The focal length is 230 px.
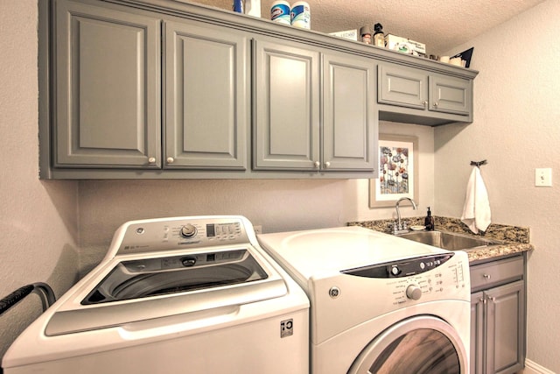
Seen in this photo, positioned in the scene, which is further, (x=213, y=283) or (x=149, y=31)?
(x=149, y=31)

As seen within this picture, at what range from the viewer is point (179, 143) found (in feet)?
3.77

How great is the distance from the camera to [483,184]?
183 cm

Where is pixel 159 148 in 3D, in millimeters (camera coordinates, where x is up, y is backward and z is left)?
(183, -1115, 572)

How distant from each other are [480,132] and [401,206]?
32.7 inches

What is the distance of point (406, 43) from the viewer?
1681 millimetres

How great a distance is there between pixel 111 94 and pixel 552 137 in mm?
2523

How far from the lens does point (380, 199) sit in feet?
6.70

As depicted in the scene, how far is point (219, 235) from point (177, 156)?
0.45m

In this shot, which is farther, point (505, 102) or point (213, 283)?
point (505, 102)

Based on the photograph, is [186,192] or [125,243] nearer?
[125,243]

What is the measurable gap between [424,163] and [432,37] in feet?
3.45

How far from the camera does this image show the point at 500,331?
152cm

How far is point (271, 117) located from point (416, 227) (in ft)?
5.42

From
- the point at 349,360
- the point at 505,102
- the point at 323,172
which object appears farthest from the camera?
the point at 505,102

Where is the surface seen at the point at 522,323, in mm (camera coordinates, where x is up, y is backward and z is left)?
(-938, -1611, -1669)

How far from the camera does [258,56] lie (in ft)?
4.13

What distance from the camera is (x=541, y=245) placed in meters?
1.55

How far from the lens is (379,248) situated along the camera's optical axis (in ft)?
3.68

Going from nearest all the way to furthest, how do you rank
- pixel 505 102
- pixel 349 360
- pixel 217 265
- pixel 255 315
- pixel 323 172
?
pixel 255 315
pixel 349 360
pixel 217 265
pixel 323 172
pixel 505 102

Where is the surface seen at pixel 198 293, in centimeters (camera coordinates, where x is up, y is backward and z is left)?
(-33, -73, 25)

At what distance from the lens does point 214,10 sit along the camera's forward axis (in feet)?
3.85

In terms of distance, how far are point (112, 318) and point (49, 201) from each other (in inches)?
27.5
